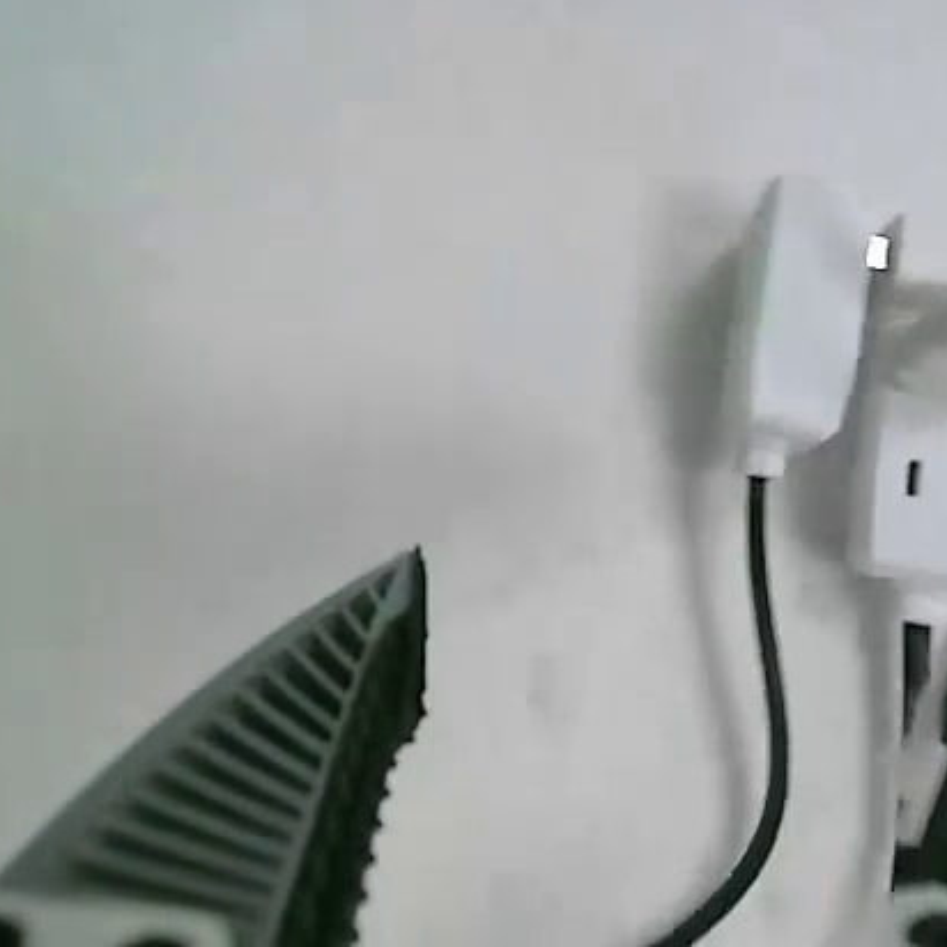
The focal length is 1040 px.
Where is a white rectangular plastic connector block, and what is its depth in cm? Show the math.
Position in the image: (798, 263)
Edges: (788, 454), (808, 181)
Span in pixels = sqrt((808 - 788)^2 + (454 - 181)^2) = 274 px
Real span: about 4.7 cm
Distance = focal length * real span / span in pixels = 1040 * 4.7 / 274 = 17.8 cm
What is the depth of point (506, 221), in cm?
20.2
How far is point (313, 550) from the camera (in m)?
0.20
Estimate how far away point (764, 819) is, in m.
0.19
